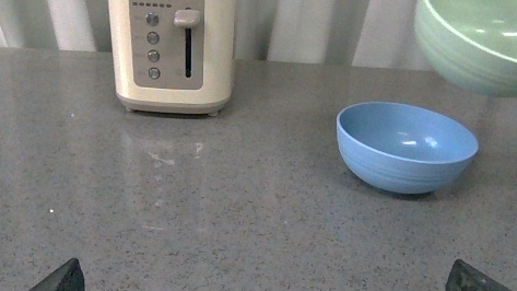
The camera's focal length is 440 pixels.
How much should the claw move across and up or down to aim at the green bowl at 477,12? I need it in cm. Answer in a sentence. Lining the jaws up with the green bowl at 477,12 requires a translation of 23.5 centimetres to the right and 0.5 centimetres up.
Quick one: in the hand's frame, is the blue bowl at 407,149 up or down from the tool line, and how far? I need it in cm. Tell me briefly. Shift 13.6 centimetres down.
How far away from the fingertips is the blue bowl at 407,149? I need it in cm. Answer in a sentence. Measured at the fingertips, my distance to the blue bowl at 407,149 is 42.6 centimetres.
